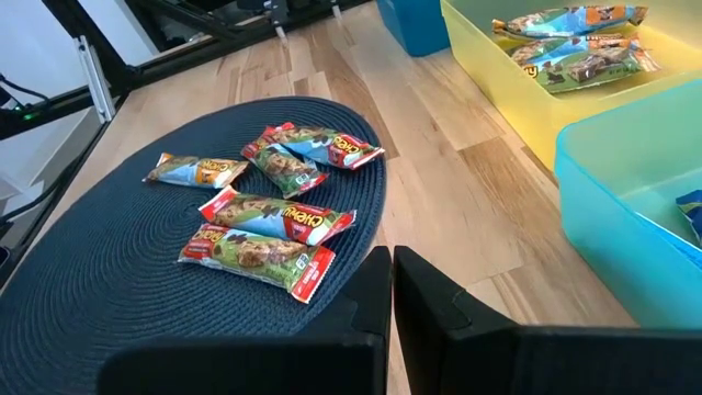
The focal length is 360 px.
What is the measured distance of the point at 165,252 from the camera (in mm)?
313

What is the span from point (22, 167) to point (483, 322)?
9.814 feet

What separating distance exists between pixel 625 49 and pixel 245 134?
0.368 metres

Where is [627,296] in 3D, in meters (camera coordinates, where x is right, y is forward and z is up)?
(0.138, 0.183, -0.049)

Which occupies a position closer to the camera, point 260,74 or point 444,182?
point 444,182

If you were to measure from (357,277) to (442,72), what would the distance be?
363 mm

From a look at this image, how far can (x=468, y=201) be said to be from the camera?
0.264m

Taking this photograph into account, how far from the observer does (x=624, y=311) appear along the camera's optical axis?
0.186 metres

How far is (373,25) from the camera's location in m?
0.551

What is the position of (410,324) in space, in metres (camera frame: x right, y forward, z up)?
(0.013, 0.082, -0.028)

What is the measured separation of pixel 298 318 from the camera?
0.761ft

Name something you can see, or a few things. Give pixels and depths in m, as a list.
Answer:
- red-wrapped bar (287, 219): 0.270 m

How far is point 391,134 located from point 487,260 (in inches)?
6.35

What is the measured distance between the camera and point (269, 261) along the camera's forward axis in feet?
0.825

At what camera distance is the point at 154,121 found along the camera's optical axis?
0.524 metres

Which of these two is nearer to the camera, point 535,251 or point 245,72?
point 535,251

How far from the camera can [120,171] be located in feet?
1.451

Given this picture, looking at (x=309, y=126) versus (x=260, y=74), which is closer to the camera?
(x=309, y=126)
